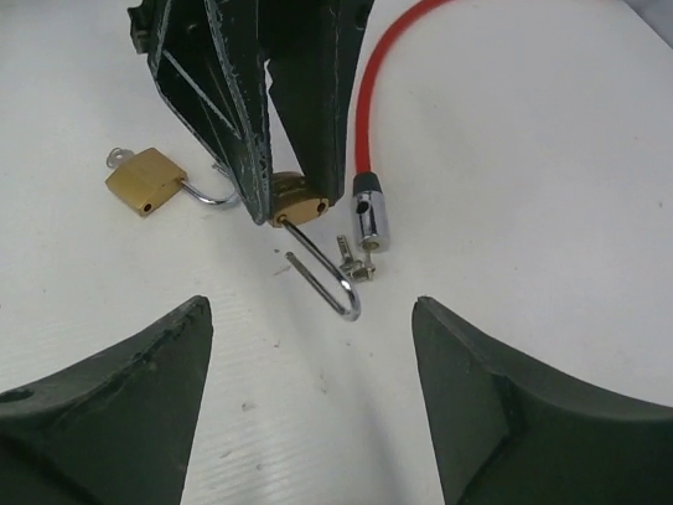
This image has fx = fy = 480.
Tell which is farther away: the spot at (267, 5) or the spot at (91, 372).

the spot at (267, 5)

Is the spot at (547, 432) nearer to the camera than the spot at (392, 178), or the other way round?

the spot at (547, 432)

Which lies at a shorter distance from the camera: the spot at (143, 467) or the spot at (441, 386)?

the spot at (143, 467)

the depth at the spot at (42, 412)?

0.059 meters

